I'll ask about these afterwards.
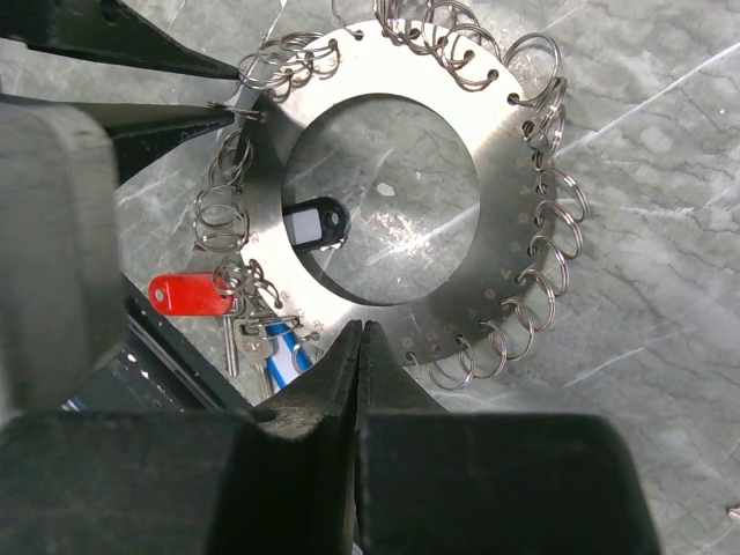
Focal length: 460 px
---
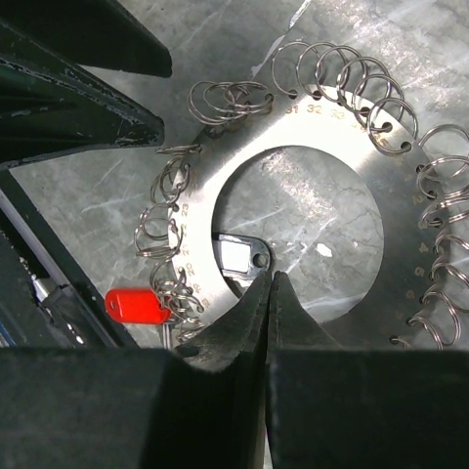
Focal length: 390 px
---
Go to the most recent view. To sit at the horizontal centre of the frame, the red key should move right.
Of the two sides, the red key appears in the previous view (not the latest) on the left.
